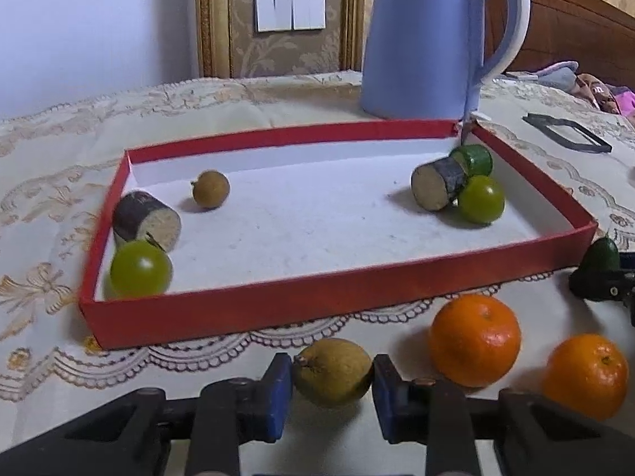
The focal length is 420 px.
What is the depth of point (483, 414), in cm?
9.3
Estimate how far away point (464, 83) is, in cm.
44.3
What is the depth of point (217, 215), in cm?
28.6
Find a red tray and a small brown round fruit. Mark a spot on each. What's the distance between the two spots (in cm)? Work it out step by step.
Red tray: pixel (319, 229), depth ≈ 27.7 cm
Small brown round fruit: pixel (210, 189), depth ≈ 27.9 cm
Gap across the image ≈ 8.1 cm
Depth gap = 27.9 − 27.7 = 0.2 cm
Straight-line distance = √(gap across the image² + depth gap²) = √(8.1² + 0.2²) = 8.1 cm
